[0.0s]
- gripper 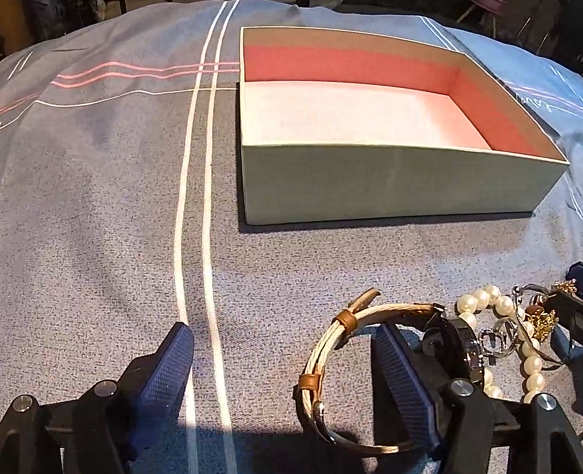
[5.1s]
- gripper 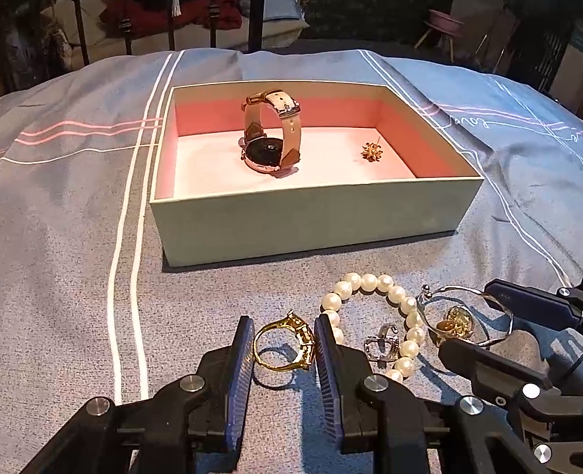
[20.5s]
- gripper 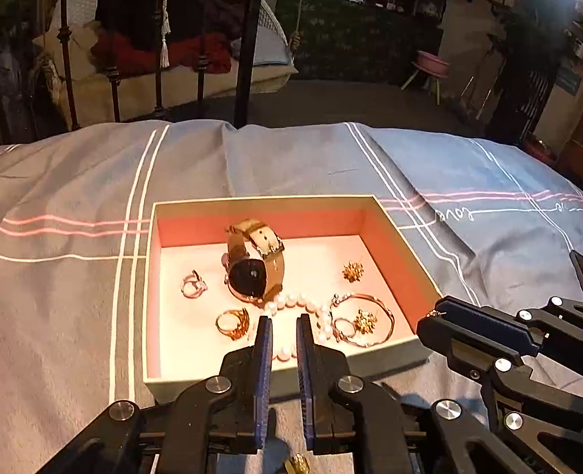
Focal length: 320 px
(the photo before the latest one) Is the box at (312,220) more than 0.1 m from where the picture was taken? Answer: yes
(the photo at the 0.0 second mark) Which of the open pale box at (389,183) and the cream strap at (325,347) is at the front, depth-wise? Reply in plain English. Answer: The cream strap is closer to the camera.
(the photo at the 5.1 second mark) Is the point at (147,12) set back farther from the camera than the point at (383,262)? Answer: yes
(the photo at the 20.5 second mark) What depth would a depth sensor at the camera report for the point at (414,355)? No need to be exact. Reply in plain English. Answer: Maybe 0.20 m.
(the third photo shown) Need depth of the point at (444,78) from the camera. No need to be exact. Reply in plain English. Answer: About 2.59 m.
